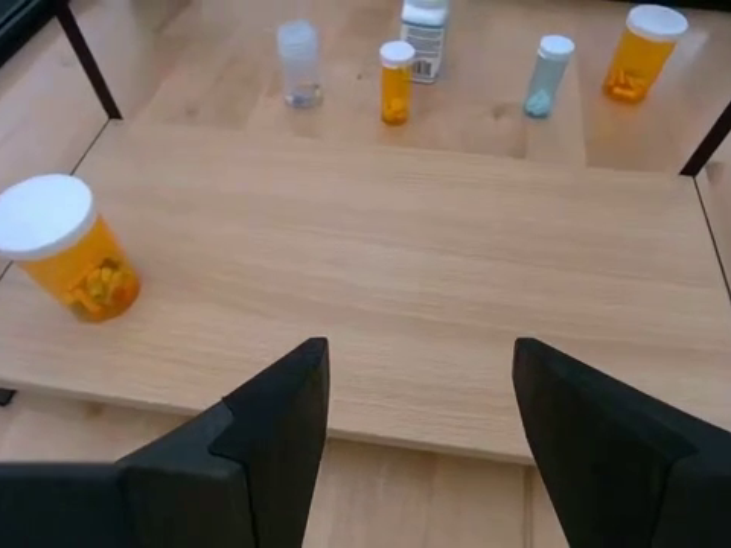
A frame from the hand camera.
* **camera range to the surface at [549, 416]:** 8.7 centimeters
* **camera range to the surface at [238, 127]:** 41.8 centimeters
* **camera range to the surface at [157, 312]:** 26.3 centimeters
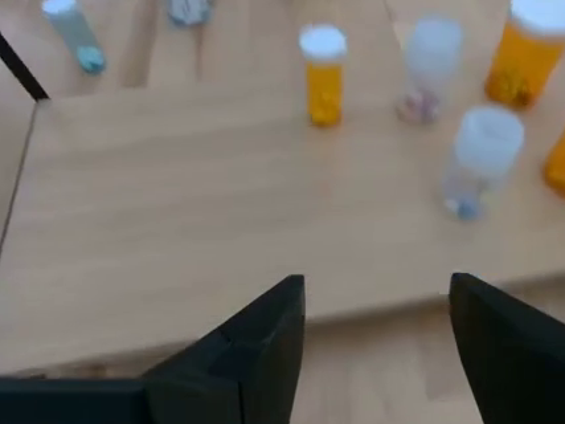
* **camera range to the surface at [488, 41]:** 39.2 centimeters
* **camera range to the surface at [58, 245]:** 26.5 centimeters
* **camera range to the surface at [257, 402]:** 6.6 centimeters
